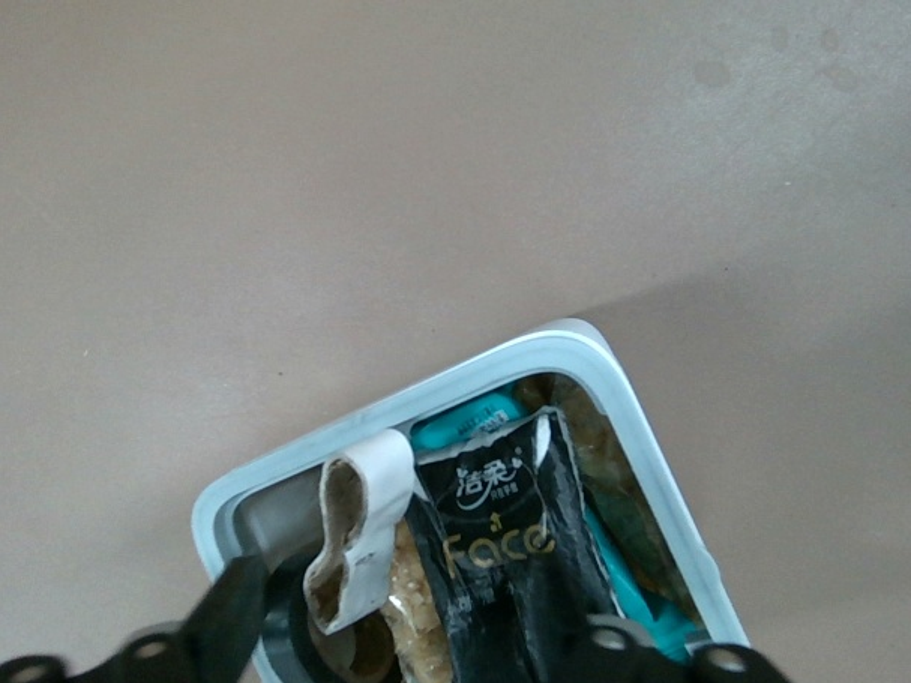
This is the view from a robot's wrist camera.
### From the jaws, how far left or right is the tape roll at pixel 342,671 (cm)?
1.9 centimeters to the left

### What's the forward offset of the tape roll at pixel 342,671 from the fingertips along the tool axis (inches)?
approx. 0.7 inches

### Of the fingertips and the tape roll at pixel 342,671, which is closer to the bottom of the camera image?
the tape roll at pixel 342,671

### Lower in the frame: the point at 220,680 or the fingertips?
the point at 220,680

